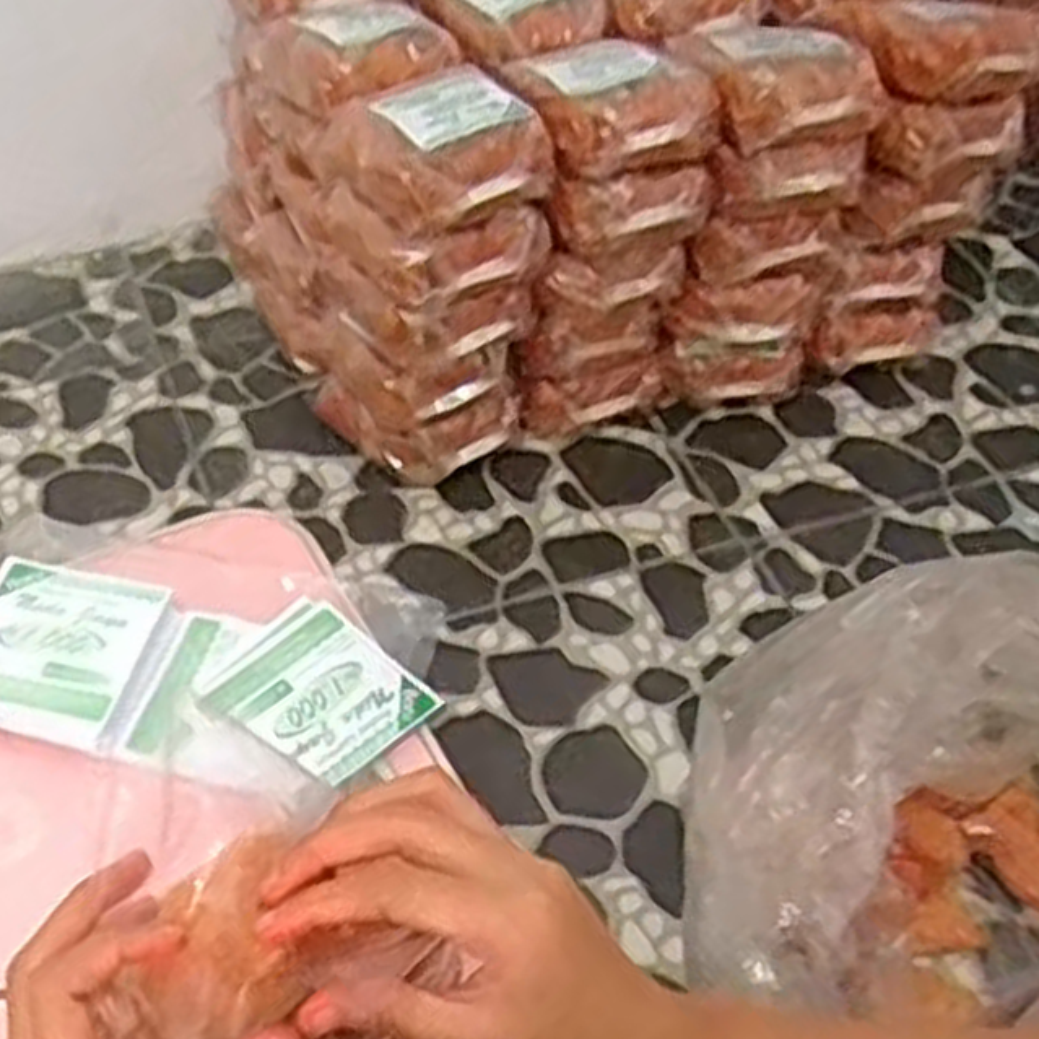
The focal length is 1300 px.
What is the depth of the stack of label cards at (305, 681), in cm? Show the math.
Opposite edges: (251, 638), (384, 753)
Actual size ≈ 8.8 cm
Size in pixels = √((384 - 251)² + (753 - 638)²) = 176 px
Distance = focal length · actual size / size in pixels = 1300 · 8.8 / 176 = 65.0 cm
